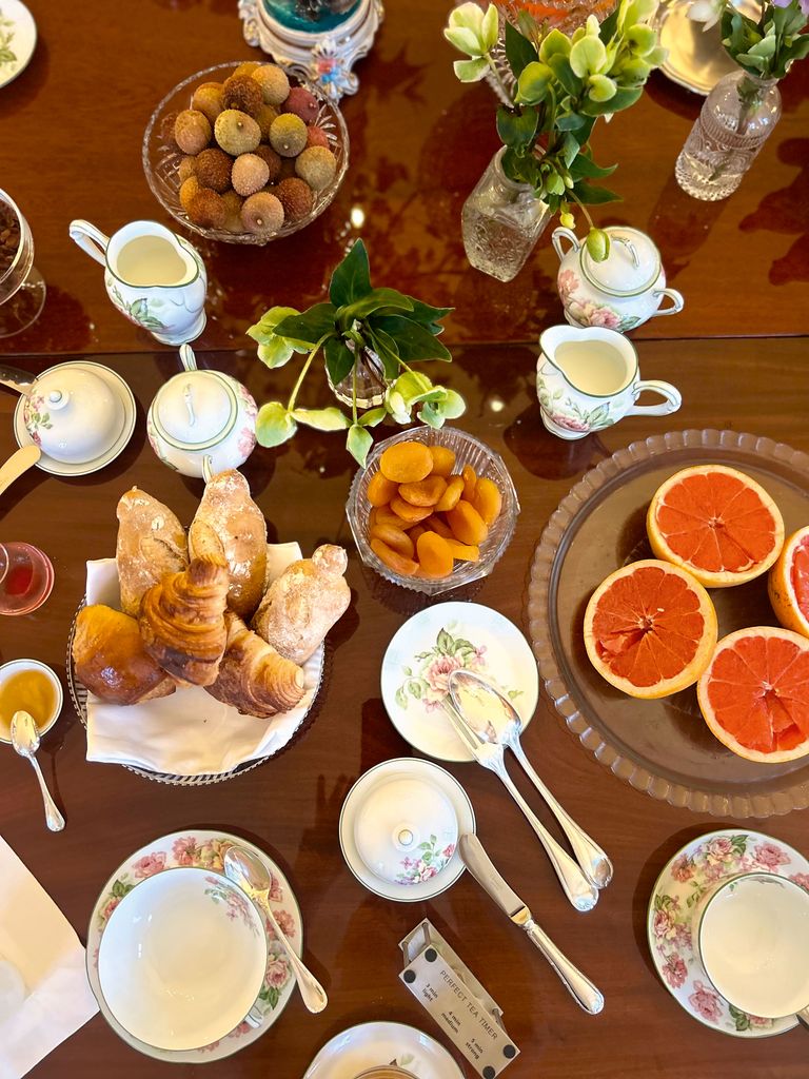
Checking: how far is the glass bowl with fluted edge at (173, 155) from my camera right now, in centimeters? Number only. 84.6
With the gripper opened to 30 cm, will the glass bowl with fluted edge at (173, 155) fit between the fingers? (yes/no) Yes
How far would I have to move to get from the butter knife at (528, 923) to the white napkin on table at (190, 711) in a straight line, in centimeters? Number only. 27.7
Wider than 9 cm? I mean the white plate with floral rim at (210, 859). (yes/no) Yes
